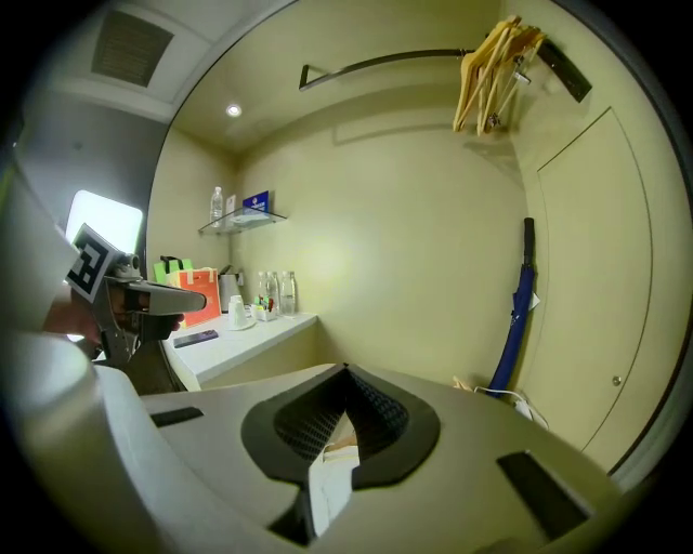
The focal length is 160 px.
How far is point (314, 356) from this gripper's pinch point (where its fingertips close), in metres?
0.770

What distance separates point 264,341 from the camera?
0.501m

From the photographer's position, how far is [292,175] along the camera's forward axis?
777mm

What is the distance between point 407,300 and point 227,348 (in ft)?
2.150

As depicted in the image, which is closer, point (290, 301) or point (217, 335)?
point (217, 335)

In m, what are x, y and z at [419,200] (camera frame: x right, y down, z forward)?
(0.278, -0.308, 0.569)

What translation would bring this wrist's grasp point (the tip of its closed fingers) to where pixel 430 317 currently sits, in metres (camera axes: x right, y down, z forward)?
(0.331, 0.092, 0.489)

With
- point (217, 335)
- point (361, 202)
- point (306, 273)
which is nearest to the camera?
point (217, 335)

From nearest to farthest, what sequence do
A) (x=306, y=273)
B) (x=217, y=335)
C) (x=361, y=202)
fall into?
(x=217, y=335) < (x=361, y=202) < (x=306, y=273)

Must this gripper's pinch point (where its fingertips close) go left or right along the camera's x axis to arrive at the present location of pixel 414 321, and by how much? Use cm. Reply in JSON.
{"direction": "right", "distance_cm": 27.4}

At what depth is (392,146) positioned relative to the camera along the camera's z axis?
57.6cm

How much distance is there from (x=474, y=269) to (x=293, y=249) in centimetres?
80.7

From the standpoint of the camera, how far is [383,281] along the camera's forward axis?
0.654m

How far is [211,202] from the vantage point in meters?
0.722

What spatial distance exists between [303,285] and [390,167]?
0.669 metres

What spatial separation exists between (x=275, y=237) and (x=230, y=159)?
2.699ft

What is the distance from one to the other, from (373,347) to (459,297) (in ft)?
1.368

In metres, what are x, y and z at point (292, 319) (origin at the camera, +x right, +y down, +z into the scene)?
(-0.252, 0.182, 0.728)

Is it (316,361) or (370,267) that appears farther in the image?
(316,361)

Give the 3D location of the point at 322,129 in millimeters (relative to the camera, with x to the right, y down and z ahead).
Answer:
(-134, -806, 687)

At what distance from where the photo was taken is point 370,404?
0.079 m

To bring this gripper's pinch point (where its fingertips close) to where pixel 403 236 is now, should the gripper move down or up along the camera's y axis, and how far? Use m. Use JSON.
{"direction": "up", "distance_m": 0.224}

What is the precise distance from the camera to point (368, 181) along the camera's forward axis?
633 millimetres

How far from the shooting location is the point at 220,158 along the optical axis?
840 millimetres

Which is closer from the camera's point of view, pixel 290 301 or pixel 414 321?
pixel 414 321

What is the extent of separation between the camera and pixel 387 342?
2.200 feet

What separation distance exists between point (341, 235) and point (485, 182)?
2.061ft
